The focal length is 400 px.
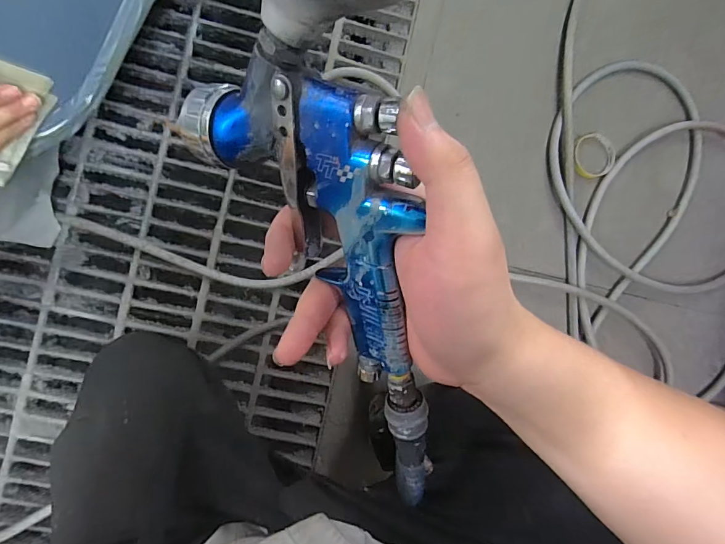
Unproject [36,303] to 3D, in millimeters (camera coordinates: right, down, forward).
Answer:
(-591, 58, 732)

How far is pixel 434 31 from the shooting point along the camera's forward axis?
75.9 cm

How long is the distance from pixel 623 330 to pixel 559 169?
376mm

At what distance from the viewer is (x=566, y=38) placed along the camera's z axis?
2.503 ft

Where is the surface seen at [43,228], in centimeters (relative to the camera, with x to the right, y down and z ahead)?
(-55.1, -7.5, 69.7)

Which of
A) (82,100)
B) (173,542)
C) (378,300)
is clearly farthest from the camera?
(82,100)

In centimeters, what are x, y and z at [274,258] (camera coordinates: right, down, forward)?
(-4.7, -0.7, 21.5)

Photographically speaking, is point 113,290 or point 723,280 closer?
point 113,290

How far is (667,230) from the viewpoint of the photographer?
879mm

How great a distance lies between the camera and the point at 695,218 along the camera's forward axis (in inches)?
34.21

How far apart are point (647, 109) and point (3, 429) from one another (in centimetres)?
136.6

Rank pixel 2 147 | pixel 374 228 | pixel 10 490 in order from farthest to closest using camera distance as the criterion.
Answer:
pixel 10 490, pixel 2 147, pixel 374 228

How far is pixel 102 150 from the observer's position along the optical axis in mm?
736

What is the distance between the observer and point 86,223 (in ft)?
2.397

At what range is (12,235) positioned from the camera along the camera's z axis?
25.22 inches

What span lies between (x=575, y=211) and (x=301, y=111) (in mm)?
783

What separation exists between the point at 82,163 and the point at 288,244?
719 millimetres

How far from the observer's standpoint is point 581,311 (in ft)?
2.707

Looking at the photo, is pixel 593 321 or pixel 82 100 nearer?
pixel 82 100

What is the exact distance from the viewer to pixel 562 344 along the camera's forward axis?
0.639 feet

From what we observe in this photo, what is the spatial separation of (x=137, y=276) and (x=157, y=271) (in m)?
0.036

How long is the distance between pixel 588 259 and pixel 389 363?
0.748m
